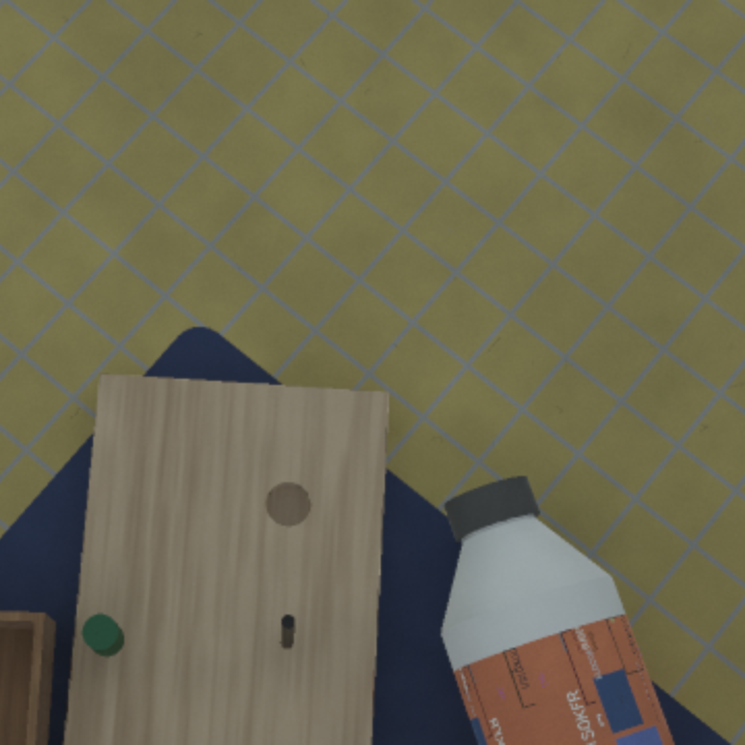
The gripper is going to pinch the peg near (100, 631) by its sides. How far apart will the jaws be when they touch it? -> 0.5in
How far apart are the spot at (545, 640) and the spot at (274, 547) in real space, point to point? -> 4.2in
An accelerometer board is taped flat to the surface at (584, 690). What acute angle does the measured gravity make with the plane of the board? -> 84 deg
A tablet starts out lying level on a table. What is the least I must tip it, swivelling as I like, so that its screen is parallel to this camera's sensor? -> 15 deg
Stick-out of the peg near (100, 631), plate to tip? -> 0.9in
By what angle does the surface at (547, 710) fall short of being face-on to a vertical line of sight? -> 19 deg
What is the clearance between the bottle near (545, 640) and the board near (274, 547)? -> 0.9in
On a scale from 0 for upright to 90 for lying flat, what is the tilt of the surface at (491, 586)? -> 47 deg
